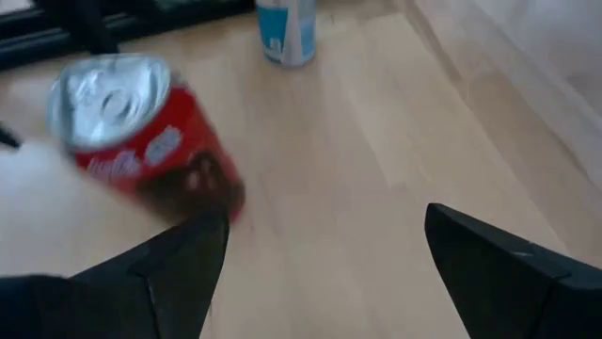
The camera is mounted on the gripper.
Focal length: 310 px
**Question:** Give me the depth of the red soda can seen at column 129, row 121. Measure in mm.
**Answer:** 128 mm

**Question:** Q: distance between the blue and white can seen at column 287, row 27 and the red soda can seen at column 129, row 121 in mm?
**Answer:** 178 mm

